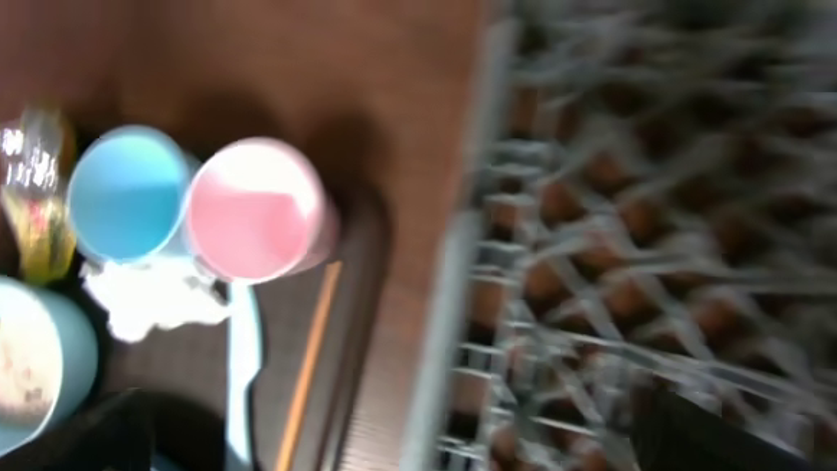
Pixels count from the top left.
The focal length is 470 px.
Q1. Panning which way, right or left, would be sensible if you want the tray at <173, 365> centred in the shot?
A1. left

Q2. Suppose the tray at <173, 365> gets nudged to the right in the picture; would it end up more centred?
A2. yes

